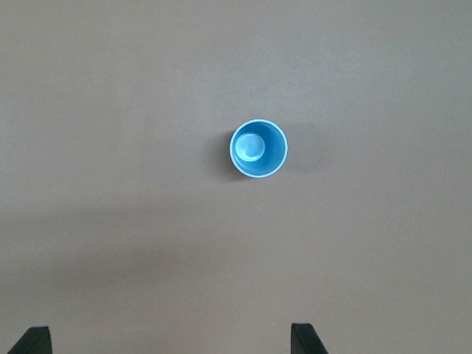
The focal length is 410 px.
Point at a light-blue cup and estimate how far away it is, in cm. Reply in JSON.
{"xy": [260, 148], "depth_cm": 65.4}
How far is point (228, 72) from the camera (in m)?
0.65
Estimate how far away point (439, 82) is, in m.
0.64
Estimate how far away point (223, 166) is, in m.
0.67
